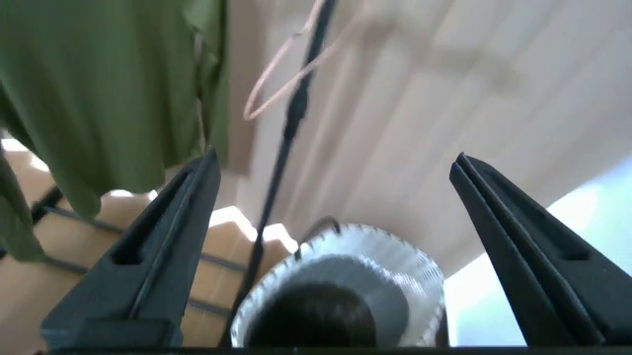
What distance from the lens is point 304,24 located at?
25.07 inches
